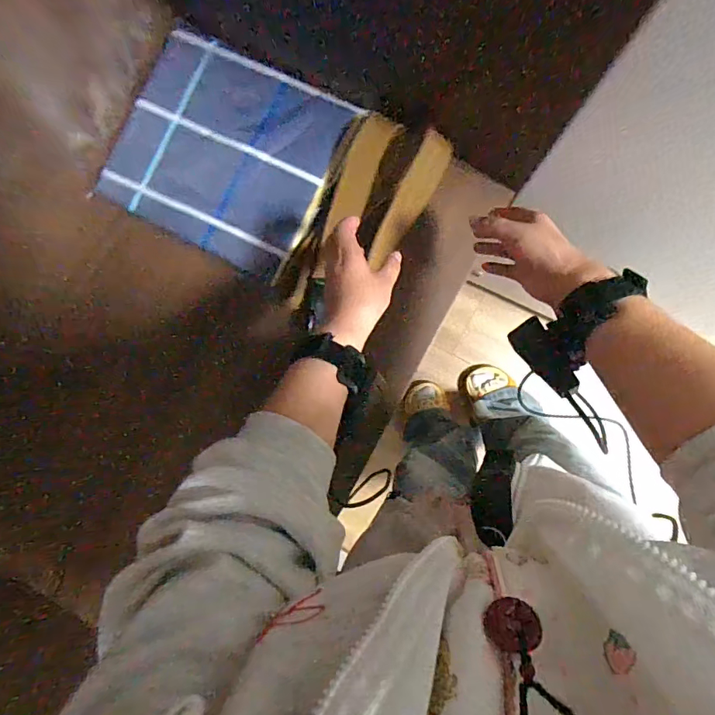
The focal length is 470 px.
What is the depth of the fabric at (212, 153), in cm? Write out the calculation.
Edge pixels: (134, 103), (317, 193)
Physical size ~ 27.4 cm
Apparent size = sqrt((317 - 134)**2 + (193 - 103)**2) = 204 px
Depth = focal length * physical size / apparent size = 470 * 27.4 / 204 = 63.1 cm
